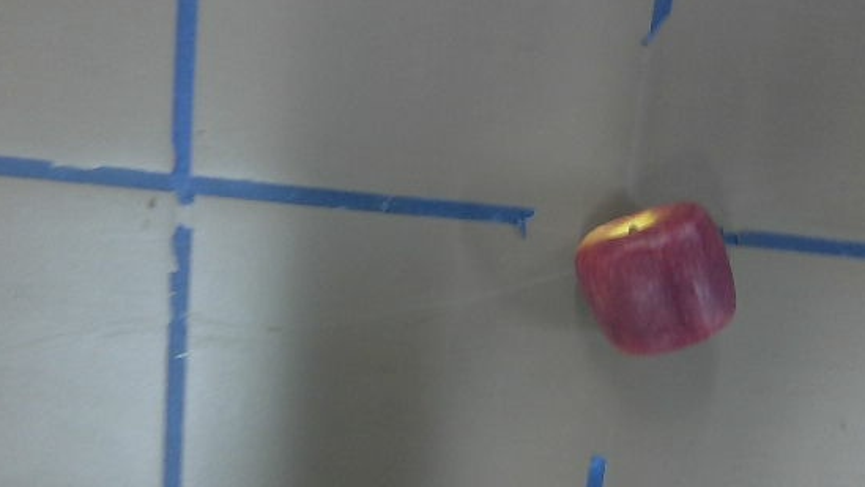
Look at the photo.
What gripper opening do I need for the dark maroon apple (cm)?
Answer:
7.0
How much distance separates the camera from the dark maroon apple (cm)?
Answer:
35.0
